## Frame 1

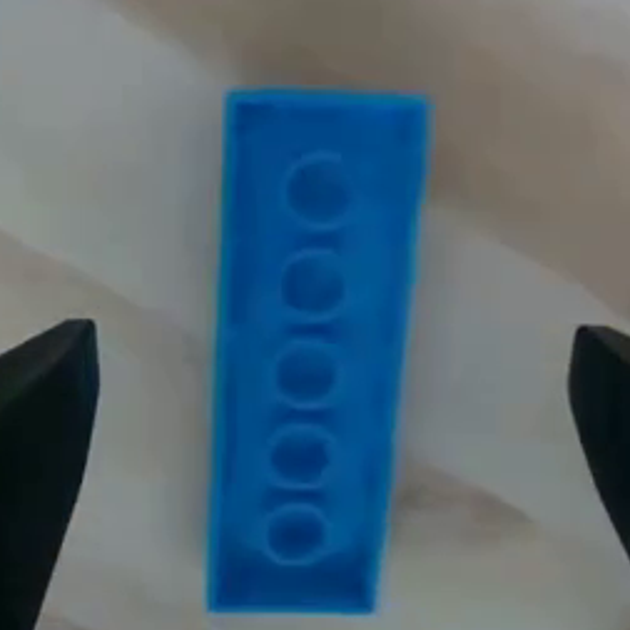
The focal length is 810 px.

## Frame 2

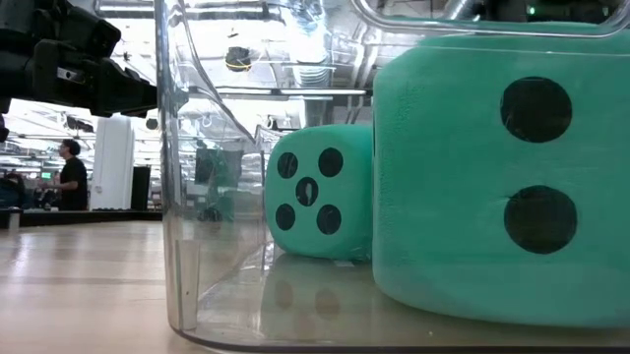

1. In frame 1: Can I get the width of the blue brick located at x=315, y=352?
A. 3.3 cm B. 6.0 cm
A. 3.3 cm
